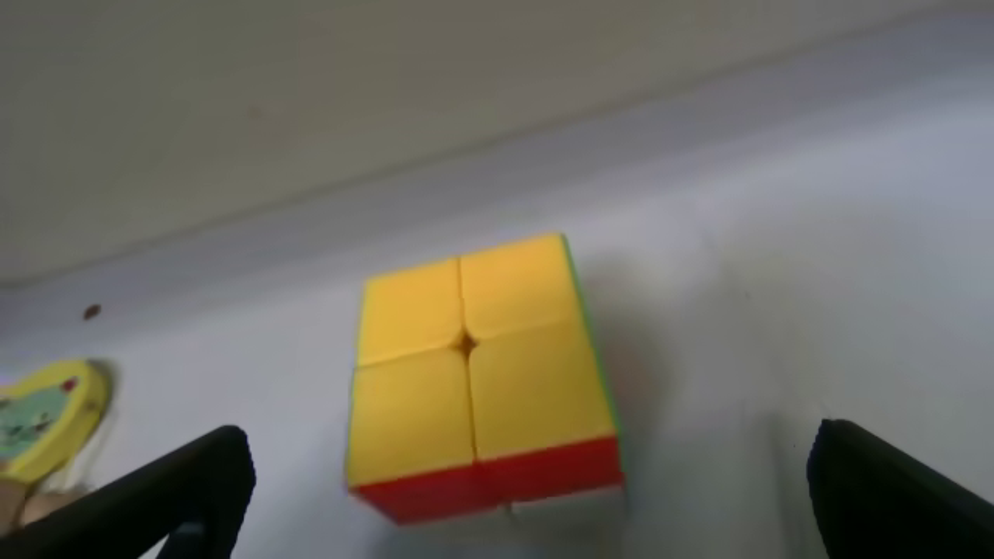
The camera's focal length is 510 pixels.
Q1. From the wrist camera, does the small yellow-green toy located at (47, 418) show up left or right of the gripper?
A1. Left

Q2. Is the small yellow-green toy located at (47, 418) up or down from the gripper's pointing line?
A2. Down

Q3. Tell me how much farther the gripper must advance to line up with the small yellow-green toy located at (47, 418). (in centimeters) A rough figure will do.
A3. 6 cm

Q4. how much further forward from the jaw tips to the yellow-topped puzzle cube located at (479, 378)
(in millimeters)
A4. 14 mm

